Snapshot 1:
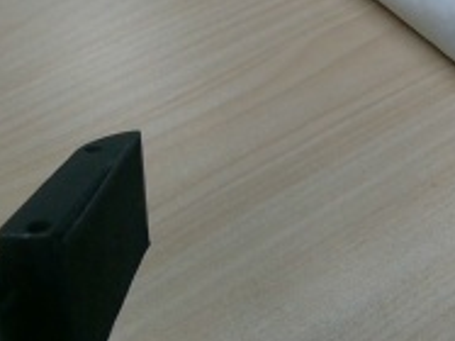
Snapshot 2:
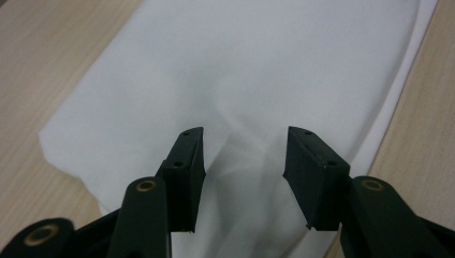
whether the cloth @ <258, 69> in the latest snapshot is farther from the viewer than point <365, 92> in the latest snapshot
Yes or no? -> yes
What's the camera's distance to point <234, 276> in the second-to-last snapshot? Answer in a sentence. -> It's about 16.2 centimeters away.
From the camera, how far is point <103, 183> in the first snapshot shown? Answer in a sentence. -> It's 8.3 centimeters away.
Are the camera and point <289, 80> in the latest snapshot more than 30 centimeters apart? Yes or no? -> no
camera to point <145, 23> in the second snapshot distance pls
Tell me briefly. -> About 18.8 centimeters.
